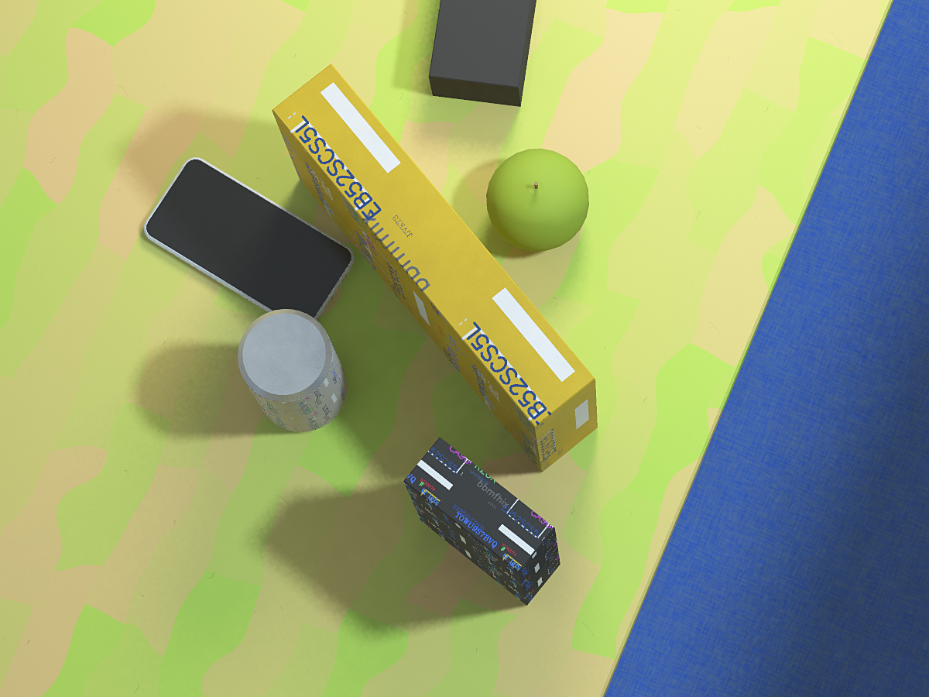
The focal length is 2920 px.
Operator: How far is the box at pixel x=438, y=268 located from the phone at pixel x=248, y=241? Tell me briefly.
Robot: Just about 24 cm.
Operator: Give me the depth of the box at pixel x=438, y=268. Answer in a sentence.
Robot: It's about 198 cm away.
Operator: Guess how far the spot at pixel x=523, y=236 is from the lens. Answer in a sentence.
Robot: Its depth is about 211 cm.
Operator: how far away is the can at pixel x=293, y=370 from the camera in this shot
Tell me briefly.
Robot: Approximately 202 cm.
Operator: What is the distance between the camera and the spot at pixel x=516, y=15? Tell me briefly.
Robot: 215 cm, roughly.
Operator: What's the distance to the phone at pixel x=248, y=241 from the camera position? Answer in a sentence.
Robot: The phone at pixel x=248, y=241 sits about 216 cm away.
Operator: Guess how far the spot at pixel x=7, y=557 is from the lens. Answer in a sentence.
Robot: That's 213 cm.
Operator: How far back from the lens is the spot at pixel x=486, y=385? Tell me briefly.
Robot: 203 cm or so.
